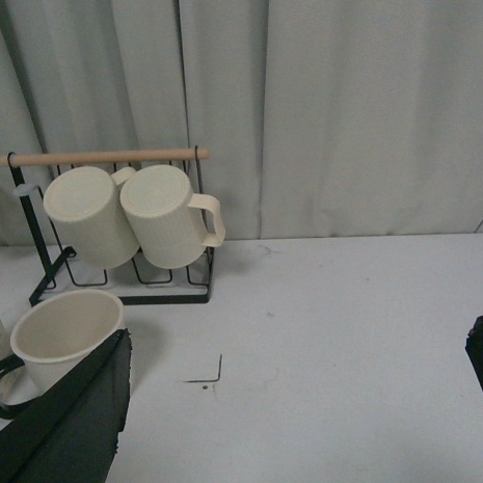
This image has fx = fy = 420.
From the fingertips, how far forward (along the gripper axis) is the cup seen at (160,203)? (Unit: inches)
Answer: 12.3 inches
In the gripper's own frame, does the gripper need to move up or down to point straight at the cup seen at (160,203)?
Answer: Down
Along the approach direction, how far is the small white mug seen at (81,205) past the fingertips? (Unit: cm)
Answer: 31.0 centimeters
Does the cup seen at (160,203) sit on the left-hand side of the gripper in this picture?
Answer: Yes
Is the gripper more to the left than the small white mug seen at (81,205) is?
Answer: No
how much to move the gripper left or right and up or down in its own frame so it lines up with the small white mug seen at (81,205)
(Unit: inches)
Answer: Left: 7.2 inches, down: 4.5 inches
